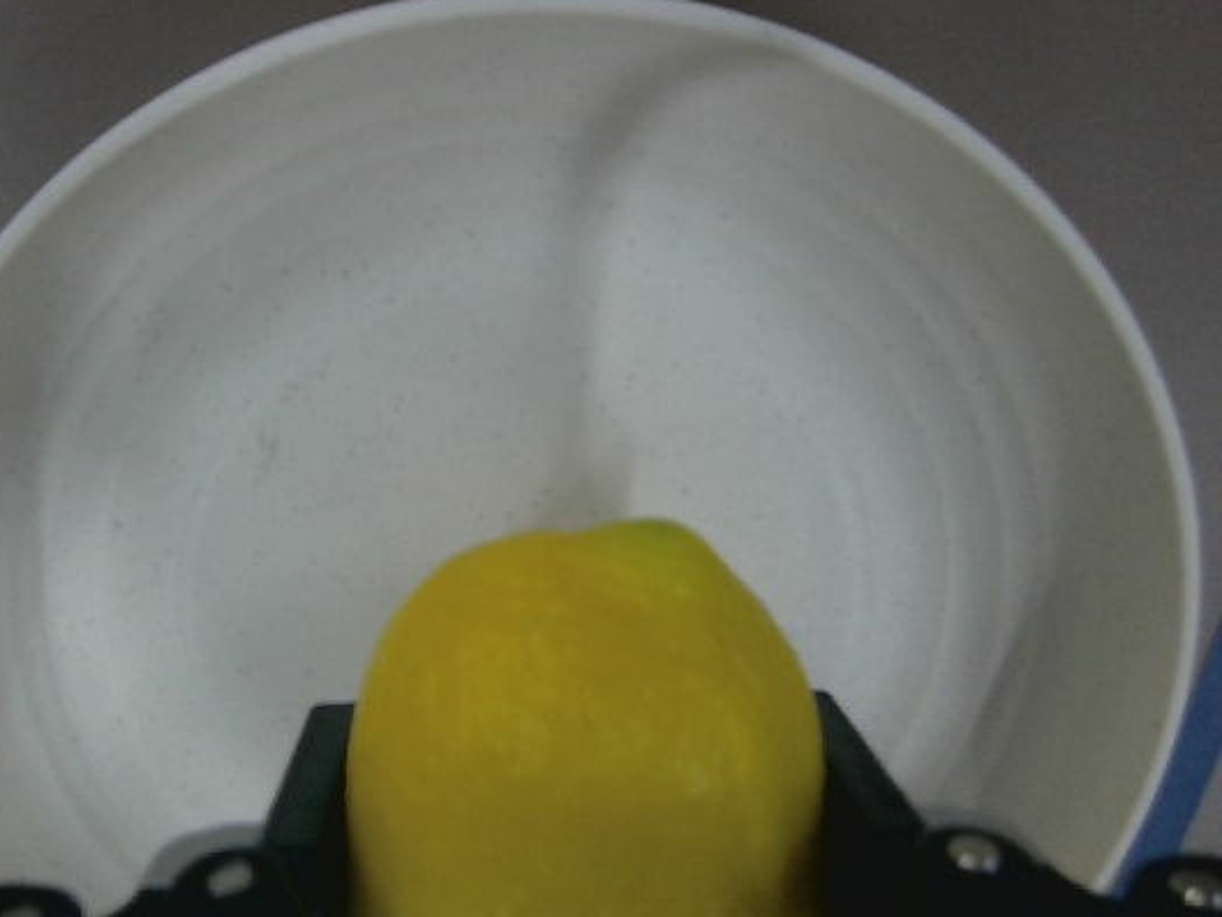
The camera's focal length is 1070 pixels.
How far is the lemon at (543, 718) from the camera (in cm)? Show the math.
Real size ≈ 5.7 cm
Edges: (354, 718), (816, 718)
Size in pixels = 816 - 354 = 462 px
Depth = focal length · real size / size in pixels = 1070 · 5.7 / 462 = 13.2 cm
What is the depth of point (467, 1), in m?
0.13
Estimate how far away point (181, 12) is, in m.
0.16
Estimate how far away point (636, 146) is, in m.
0.16
